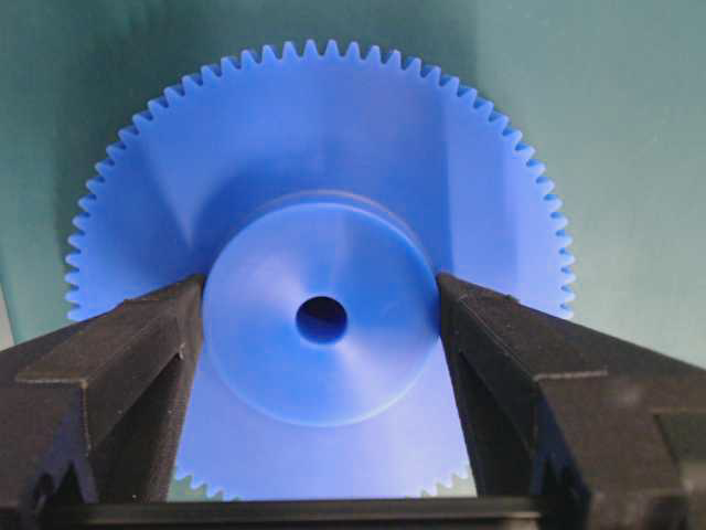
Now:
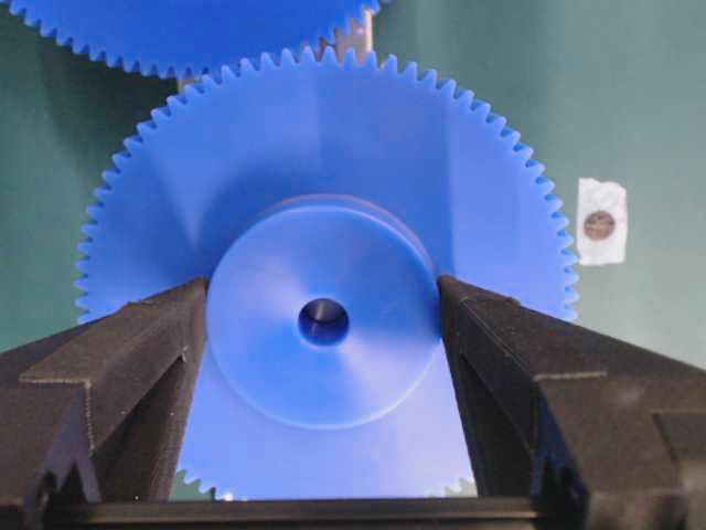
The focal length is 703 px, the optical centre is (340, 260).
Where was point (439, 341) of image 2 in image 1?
moved
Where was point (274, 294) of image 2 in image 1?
moved
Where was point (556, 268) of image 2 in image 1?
moved
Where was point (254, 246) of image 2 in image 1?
moved
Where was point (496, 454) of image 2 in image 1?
on the gripper
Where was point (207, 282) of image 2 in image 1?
moved
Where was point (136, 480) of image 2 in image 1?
on the gripper
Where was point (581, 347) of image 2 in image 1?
on the gripper
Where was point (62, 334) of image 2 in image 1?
on the gripper
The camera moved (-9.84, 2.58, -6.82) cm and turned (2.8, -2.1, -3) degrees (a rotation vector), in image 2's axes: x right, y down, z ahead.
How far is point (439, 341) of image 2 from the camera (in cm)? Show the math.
In image 1: it moved, so can't triangulate
Estimated depth ≈ 15.7 cm
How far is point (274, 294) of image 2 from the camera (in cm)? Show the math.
In image 1: it moved, so can't triangulate
Estimated depth ≈ 15.5 cm
